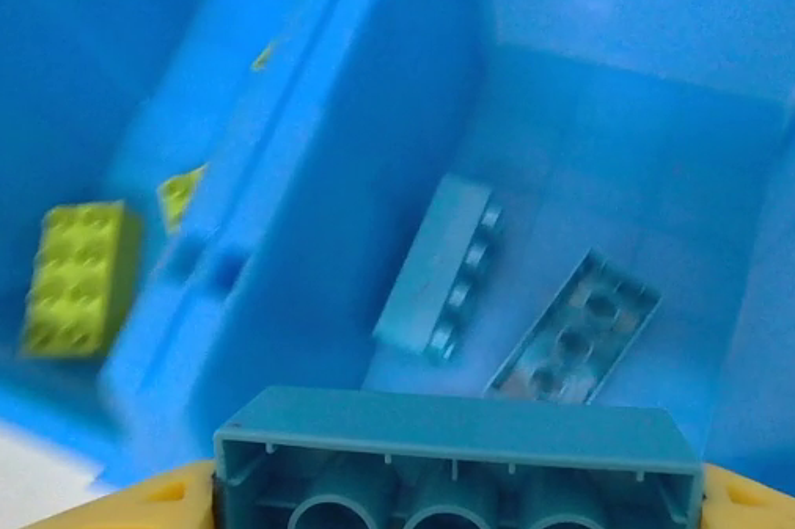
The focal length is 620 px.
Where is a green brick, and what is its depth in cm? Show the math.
Location: (80, 295)
Edge pixels: (73, 356), (93, 202)
Span in pixels = sqrt((93 - 73)**2 + (356 - 202)**2) = 155 px
Real span ~ 6.4 cm
Depth = focal length * real span / span in pixels = 620 * 6.4 / 155 = 25.6 cm
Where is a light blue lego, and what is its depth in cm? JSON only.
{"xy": [417, 525], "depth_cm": 7.9}
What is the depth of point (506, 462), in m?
0.075
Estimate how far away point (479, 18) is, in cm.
24.3
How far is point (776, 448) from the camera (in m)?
0.158
